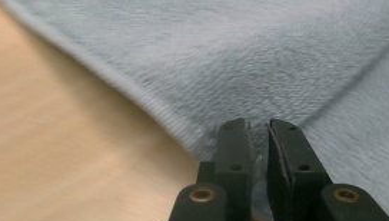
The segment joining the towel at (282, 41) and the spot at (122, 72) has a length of 68 mm.
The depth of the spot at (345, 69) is 134 mm.
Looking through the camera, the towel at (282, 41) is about 132 mm away.
